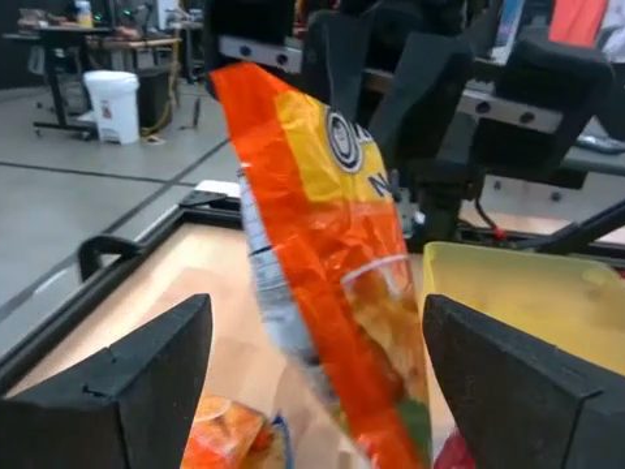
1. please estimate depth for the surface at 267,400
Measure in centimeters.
It's 35 cm away.
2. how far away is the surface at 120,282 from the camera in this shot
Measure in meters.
Looks like 0.47 m.
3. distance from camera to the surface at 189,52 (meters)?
5.45 m, roughly.
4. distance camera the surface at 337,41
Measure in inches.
About 7 in from the camera.
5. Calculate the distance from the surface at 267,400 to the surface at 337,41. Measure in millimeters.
Approximately 278 mm.
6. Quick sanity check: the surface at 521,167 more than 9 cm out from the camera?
Yes.
